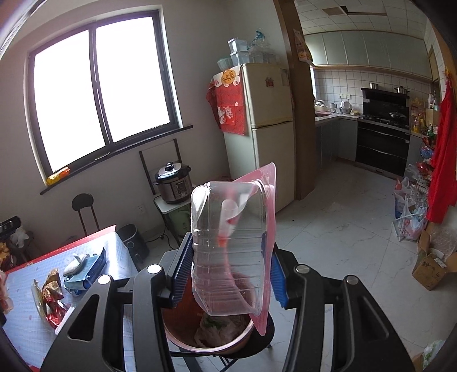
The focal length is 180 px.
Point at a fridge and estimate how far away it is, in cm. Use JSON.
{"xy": [268, 141], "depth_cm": 133.8}
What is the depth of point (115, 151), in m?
1.23
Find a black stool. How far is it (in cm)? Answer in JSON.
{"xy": [83, 200], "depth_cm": 101.6}
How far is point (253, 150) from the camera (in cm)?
135.2
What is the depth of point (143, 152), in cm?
139.2
